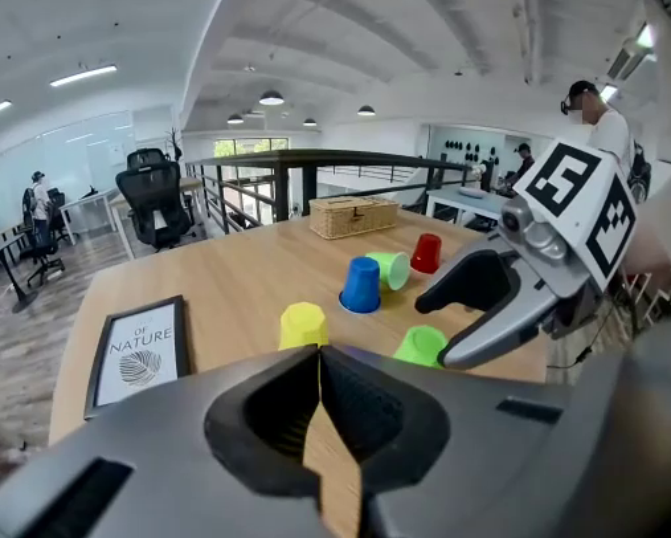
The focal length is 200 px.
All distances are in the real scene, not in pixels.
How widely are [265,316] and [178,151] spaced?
4.591 metres

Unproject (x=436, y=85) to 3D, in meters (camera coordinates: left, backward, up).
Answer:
(-2.741, -3.671, 4.592)

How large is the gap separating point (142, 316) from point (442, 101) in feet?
21.004

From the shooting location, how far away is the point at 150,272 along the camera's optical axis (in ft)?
1.228

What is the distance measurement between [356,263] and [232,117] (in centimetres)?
686.0

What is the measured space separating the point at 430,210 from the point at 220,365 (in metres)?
1.760

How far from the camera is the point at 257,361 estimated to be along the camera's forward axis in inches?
3.25

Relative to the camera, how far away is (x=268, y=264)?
450mm

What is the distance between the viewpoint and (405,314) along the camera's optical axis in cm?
33.8

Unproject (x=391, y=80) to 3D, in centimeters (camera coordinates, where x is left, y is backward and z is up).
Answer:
(-174.3, -421.3, 529.8)

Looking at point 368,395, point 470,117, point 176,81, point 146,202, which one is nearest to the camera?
point 368,395

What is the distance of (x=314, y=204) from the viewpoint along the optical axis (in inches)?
22.96

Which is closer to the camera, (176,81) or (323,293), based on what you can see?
(323,293)

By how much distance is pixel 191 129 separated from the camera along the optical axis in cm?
410.7

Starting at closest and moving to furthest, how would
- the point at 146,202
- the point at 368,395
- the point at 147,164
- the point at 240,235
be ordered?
the point at 368,395 < the point at 240,235 < the point at 147,164 < the point at 146,202

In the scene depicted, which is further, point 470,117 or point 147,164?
point 470,117

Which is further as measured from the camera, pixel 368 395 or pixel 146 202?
pixel 146 202

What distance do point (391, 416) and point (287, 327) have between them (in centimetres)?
15.7

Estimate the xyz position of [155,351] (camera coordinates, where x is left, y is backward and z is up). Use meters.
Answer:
(0.247, -0.209, -0.125)

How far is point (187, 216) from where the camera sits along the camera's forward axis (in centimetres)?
150.1

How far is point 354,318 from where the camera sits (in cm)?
32.5

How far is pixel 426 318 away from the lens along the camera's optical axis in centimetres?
32.9

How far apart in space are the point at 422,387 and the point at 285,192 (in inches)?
33.43
